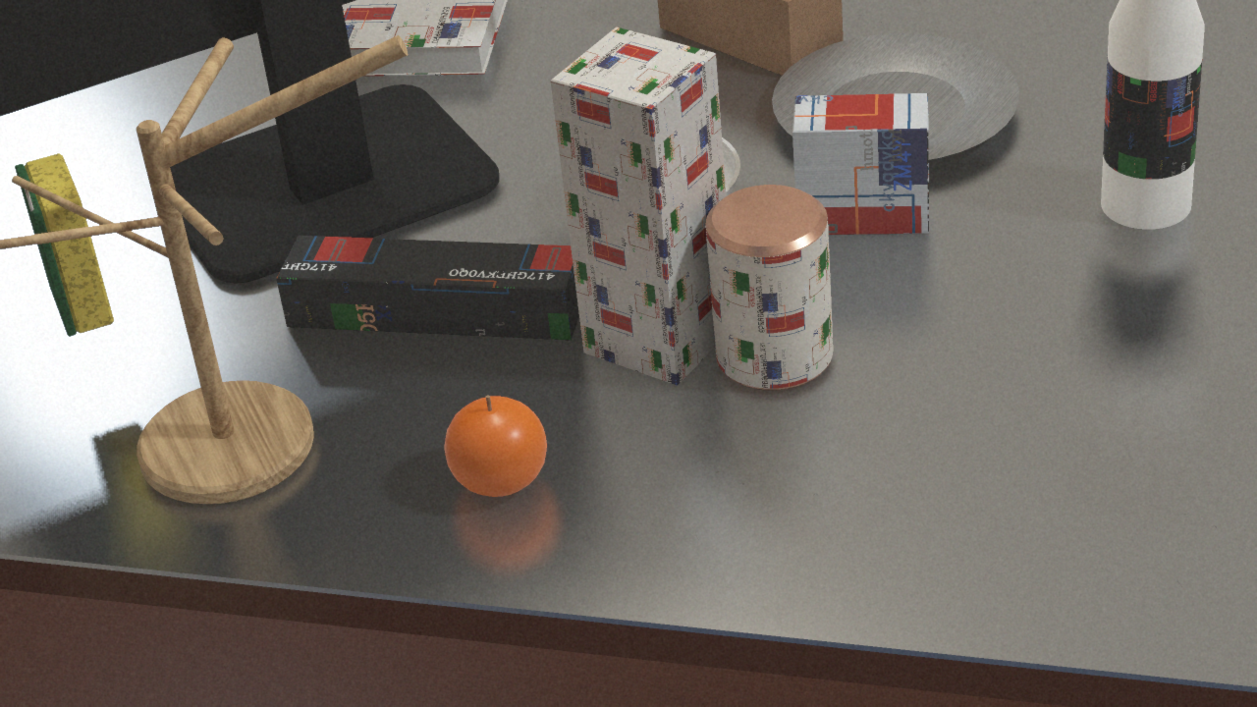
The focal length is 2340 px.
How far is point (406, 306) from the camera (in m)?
1.525
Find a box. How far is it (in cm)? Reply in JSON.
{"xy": [430, 287], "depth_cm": 151.1}
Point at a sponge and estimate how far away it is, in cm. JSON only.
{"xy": [70, 256], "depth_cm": 144.4}
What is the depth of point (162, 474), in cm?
142.3
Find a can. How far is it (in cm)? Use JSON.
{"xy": [770, 287], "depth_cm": 140.5}
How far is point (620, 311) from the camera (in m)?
1.462
